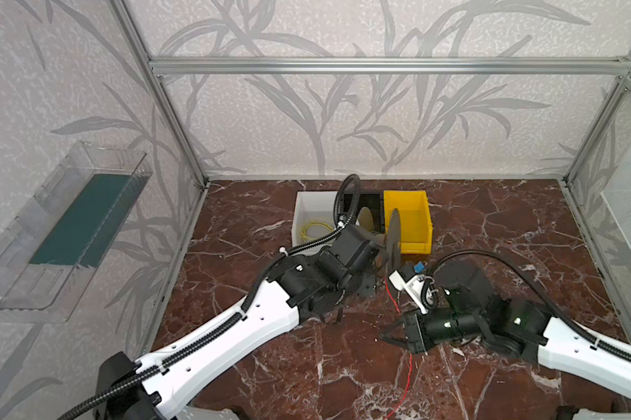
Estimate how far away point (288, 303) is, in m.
0.487
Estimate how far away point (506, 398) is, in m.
0.823
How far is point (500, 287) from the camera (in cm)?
99.3
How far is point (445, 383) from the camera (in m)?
0.841
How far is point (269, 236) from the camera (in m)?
1.096
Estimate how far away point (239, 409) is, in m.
0.688
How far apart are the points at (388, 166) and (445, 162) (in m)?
0.184
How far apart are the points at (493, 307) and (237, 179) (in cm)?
94.3
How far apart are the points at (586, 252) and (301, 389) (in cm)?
82.6
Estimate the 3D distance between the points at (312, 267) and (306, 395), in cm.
44.1
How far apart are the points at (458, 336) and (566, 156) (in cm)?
86.4
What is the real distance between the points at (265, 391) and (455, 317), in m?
0.470
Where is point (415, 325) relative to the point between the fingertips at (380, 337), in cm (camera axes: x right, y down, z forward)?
5.3, -4.5, -8.0
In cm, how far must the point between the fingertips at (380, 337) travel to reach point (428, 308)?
11.7
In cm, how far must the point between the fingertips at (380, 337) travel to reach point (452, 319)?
14.5
